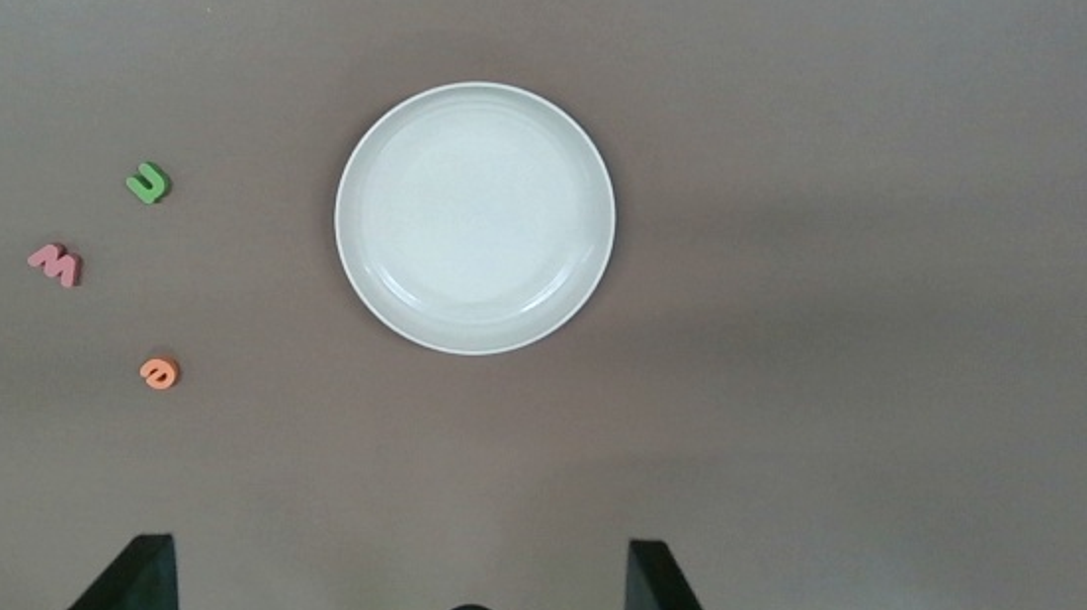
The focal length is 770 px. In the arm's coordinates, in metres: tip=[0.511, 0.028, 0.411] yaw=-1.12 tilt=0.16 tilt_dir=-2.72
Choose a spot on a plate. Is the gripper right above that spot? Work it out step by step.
Plate: pixel (475, 198)
Where the gripper would land: (440, 205)
Offset right in the image ≈ 0.025 m
Offset up in the image ≈ 0.006 m
Image right, in the arm's axes = (cos(yaw), sin(yaw)) = (cos(-1.12), sin(-1.12)) = (0.436, -0.900)
Image up, in the arm's axes = (-sin(yaw), cos(yaw)) = (0.900, 0.436)
Move = offset right × image right + offset up × image up = 0.025 × (0.436, -0.900) + 0.006 × (0.900, 0.436) = (0.016, -0.020) m
Target = tip + move = (0.511, 0.028) + (0.016, -0.020) = (0.527, 0.008) m
Length of the move = √(0.016² + (-0.020)²) = 0.026 m
Lined up (within 0.02 m)? 0.026 ≥ 0.02, so no
